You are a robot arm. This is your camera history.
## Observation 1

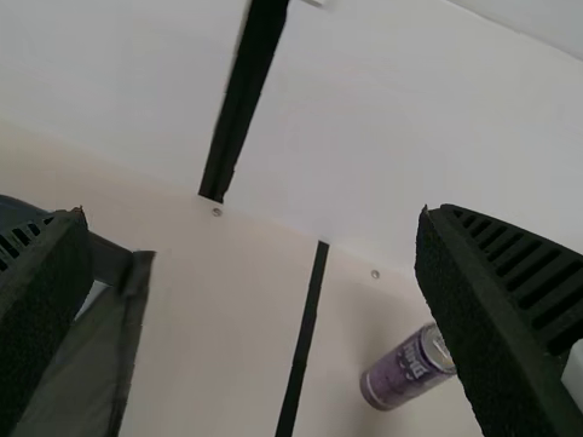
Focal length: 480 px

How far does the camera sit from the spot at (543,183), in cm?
It's 56.5cm away.
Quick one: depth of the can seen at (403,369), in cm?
53.7cm from the camera.
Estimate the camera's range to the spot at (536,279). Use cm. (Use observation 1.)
Around 8.3cm.
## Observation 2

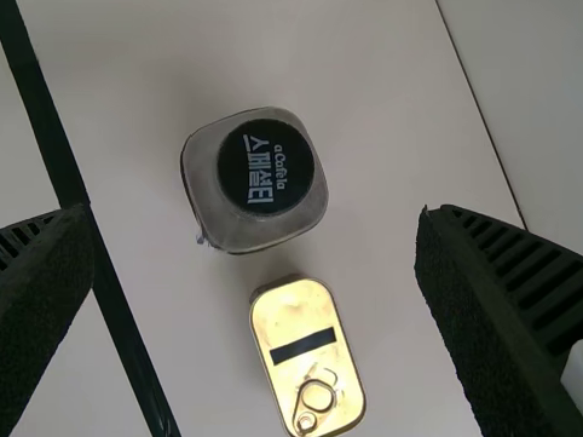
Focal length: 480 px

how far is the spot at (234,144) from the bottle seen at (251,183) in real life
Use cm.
1.7cm
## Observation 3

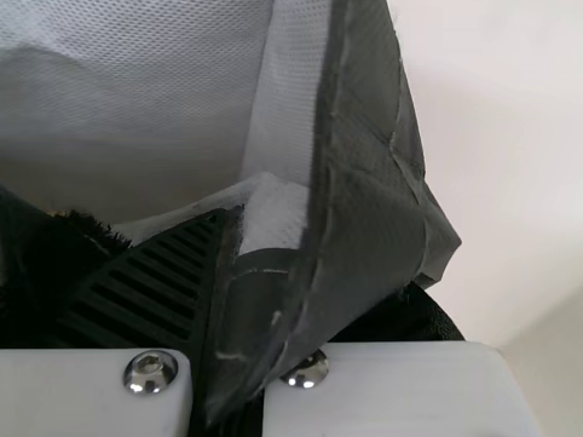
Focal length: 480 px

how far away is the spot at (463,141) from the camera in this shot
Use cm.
That's 31.0cm.
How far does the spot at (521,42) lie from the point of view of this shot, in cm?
About 25.4cm.
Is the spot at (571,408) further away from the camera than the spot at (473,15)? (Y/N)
Y
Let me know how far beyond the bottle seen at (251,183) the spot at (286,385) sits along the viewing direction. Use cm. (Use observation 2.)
My estimate is 12.1cm.
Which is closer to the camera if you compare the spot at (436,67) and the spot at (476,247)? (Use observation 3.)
The spot at (436,67) is closer.
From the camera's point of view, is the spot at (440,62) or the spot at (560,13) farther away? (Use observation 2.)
The spot at (440,62).
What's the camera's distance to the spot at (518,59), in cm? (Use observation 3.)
Close to 26.2cm.
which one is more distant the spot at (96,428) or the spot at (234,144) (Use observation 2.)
The spot at (96,428) is farther.
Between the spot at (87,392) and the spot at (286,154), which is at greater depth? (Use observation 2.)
The spot at (87,392), I'd say.
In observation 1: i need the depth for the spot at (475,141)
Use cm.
That's 54.1cm.
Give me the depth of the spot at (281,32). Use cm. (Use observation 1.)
48.6cm.
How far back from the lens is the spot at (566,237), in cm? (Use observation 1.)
I'd say 62.5cm.
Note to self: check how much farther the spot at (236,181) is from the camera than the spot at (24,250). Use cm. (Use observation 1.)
Looks like 58.1cm.
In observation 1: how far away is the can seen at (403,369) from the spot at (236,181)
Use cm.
~32.9cm
